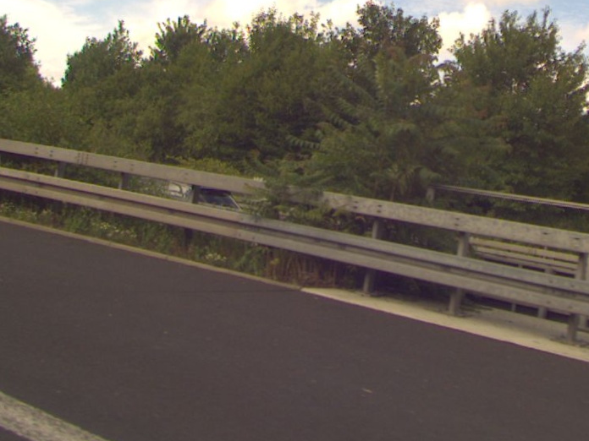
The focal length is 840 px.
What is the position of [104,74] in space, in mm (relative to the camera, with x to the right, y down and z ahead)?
(-10533, -7918, 47805)

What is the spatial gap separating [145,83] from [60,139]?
2980 centimetres

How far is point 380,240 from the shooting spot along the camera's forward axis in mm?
9573

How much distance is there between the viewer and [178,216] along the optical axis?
11.0 metres

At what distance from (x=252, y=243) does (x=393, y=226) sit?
181cm

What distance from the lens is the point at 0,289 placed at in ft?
25.2

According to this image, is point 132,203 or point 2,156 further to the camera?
point 2,156

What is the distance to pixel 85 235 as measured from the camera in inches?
467

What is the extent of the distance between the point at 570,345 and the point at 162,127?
34.8 m

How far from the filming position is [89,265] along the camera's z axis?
946cm

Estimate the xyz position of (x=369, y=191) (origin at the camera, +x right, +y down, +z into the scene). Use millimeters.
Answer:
(893, -330, 9850)

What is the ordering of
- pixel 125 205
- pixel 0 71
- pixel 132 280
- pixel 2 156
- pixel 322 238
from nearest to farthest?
1. pixel 132 280
2. pixel 322 238
3. pixel 125 205
4. pixel 2 156
5. pixel 0 71

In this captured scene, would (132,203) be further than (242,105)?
No

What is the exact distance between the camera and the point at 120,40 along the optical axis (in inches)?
1915

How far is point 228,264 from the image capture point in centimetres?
1053

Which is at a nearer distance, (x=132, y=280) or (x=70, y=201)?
(x=132, y=280)

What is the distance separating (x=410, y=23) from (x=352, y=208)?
29279 mm

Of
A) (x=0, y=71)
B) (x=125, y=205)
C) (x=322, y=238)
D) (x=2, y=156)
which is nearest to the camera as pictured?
(x=322, y=238)

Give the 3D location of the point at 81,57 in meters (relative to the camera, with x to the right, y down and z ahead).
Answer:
(-14.17, -10.60, 57.44)

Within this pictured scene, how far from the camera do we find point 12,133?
13374 millimetres

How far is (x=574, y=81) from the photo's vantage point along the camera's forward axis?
28.3 m

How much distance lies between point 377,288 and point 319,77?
28.9 m

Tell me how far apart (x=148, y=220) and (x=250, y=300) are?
10.7ft
